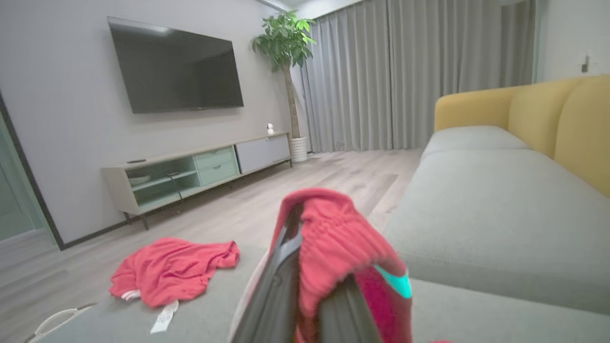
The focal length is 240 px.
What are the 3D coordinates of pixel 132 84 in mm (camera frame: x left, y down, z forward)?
(1388, -851, 1842)

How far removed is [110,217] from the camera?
181.2 centimetres

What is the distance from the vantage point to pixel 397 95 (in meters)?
3.349

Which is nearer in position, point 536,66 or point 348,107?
point 536,66

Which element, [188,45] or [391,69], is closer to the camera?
[188,45]

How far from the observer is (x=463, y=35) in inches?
108.43

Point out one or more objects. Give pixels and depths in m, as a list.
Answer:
- potted plant [283,43]: 3.028 m
- low cabinet [191,172]: 2.062 m
- television [176,66]: 2.140 m

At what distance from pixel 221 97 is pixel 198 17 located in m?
0.823

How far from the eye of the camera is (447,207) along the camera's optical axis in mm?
632

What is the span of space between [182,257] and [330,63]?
12.879ft

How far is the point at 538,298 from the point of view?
38.9 centimetres

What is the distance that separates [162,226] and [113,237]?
34.8 centimetres

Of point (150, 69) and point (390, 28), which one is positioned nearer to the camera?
point (150, 69)

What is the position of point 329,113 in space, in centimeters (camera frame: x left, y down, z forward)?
(-40.3, -131.2, 398.0)

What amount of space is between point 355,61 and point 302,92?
1.028 metres

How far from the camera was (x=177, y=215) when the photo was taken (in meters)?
2.026

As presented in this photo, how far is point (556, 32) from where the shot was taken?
183.9 cm

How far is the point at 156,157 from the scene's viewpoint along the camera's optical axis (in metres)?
1.981
